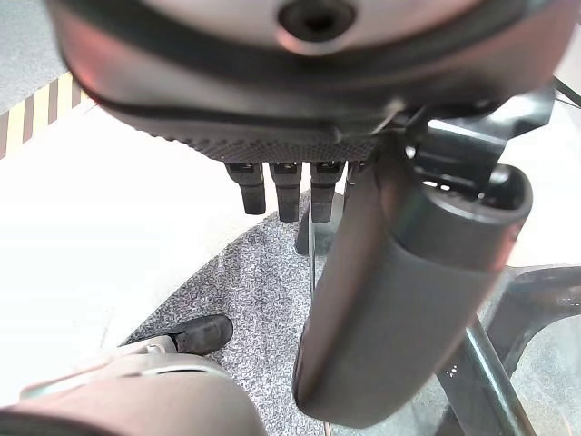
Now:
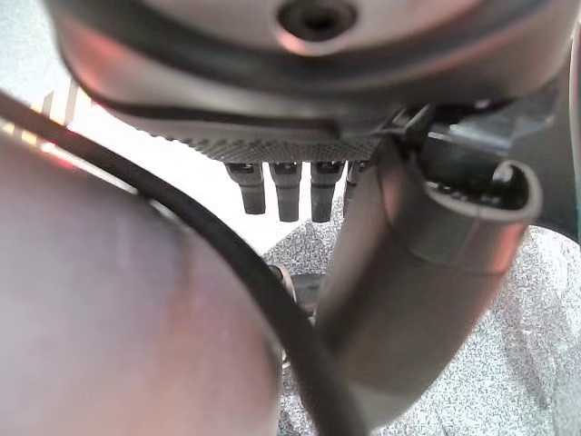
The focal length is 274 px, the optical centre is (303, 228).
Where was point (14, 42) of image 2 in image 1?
out of view
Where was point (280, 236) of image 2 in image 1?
[174, 287]
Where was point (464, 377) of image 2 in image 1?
hidden
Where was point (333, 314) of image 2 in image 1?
on the gripper
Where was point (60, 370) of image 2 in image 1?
out of view
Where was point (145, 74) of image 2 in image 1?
on the gripper
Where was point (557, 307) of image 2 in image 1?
hidden
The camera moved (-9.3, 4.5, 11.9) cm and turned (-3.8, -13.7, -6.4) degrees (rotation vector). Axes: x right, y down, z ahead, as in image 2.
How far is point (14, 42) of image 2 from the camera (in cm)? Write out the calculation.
Match in image 1: out of view, so can't triangulate
Depth by eye ≈ 50.5 cm
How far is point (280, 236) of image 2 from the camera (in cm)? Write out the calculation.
Match in image 1: (174, 287)
Lens distortion: small
Without the rotation = (174, 287) rotated by (3.8, 13.7, 6.4) degrees = (244, 254)
Parallax in x = 244 − 280 = -36 px
Pixels from centre = 244 − 303 = -59 px
Depth = (focal length × move right − pixels from centre × move ahead) ÷ parallax = (274 × (-9.3) − (-59) × 11.9) ÷ (-36) = (-2548.2 − (-702.1)) ÷ (-36) = -1846.1 ÷ (-36) = 51.3 cm
